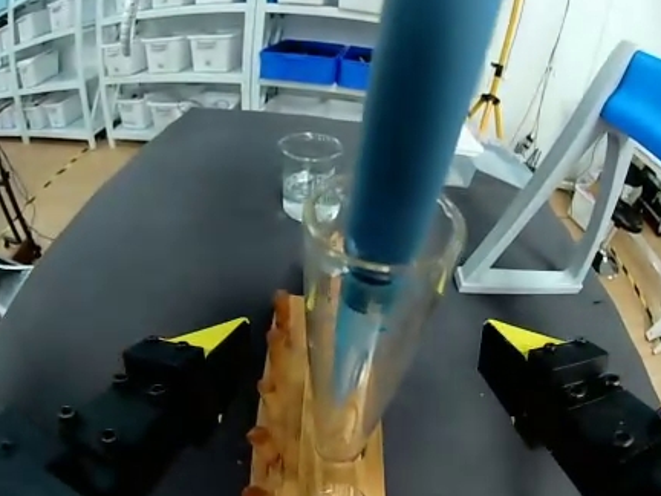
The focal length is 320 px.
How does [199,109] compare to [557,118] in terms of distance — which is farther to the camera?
[557,118]

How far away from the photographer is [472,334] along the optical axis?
0.263m

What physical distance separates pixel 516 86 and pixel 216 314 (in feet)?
8.151

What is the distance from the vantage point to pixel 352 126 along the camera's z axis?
1.914 feet

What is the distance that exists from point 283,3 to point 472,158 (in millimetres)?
1468

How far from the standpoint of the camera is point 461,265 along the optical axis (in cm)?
32.5

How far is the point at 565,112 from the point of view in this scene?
192.4cm

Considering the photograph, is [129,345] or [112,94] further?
[112,94]

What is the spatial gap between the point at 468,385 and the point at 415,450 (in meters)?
0.072

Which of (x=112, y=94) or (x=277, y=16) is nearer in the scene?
(x=277, y=16)

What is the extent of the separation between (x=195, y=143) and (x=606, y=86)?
54.9 centimetres

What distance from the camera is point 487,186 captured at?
1.508 feet

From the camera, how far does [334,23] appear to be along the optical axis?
1.767 meters

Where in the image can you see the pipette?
(421,51)

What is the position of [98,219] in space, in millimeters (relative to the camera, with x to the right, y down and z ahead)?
(-294, -25, 329)

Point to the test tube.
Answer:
(371, 296)

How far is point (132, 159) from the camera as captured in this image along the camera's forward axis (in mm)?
435

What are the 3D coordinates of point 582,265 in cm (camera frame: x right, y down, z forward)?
(27.3, 2.8, 27.6)

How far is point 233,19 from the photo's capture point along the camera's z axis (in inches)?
66.64
